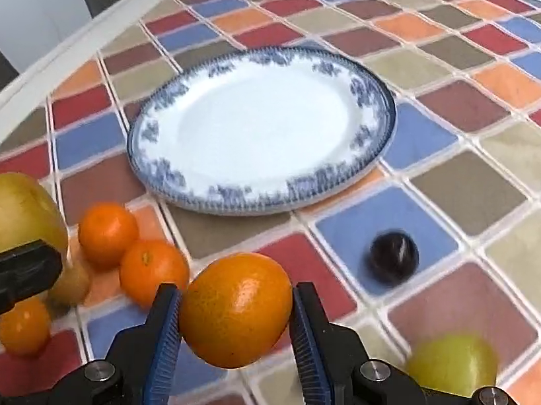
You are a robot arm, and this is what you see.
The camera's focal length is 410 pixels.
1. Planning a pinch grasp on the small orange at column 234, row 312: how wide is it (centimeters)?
3.4
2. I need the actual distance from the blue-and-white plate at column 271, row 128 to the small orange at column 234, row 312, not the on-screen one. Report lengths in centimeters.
23.7
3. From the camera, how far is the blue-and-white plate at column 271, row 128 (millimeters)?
325
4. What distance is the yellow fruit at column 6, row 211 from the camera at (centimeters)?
13.2
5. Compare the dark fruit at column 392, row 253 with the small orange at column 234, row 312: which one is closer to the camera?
small orange
